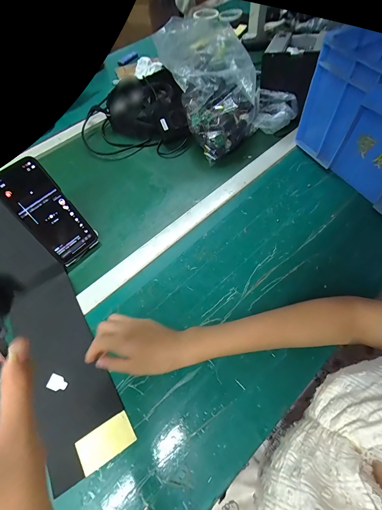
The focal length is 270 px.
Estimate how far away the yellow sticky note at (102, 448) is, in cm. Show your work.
Edges: (79, 461), (131, 425)
Real size ≈ 8.2 cm
Size in pixels = √((131 − 79)² + (461 − 425)²) = 63 px
Depth = focal length × real size / size in pixels = 270 × 8.2 / 63 = 35.1 cm
